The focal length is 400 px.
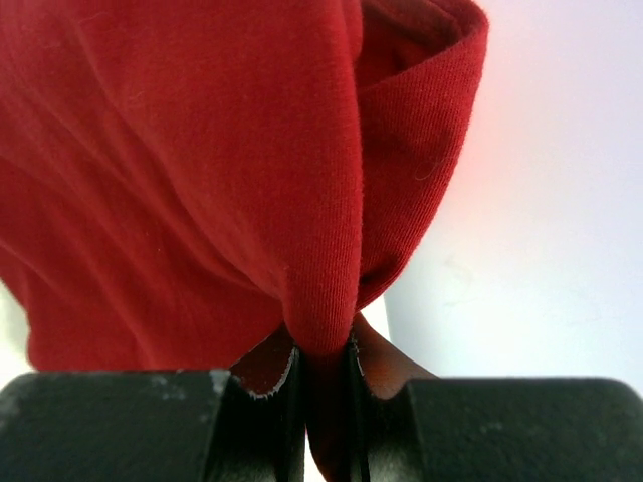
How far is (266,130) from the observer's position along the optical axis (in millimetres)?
114

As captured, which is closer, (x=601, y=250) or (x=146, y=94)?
(x=146, y=94)

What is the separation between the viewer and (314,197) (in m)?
0.106

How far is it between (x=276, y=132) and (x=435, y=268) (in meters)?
0.383

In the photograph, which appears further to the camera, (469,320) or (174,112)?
(469,320)

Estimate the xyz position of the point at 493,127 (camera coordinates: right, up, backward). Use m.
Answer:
(0.159, 0.116, -0.380)

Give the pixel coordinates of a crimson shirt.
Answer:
(181, 181)

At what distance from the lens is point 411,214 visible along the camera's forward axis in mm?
121

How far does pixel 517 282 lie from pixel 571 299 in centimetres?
5.0

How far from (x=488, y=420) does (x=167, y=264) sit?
176 mm

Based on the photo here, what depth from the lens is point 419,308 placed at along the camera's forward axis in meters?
0.495

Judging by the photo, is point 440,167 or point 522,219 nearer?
point 440,167

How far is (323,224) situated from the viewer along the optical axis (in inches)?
4.08

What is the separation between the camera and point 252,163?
11.8 cm

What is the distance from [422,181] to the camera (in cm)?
12.1

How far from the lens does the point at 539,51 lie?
1.107 ft

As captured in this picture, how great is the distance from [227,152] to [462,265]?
0.369 metres

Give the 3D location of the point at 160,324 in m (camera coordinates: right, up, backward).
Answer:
(-0.081, -0.037, -0.188)
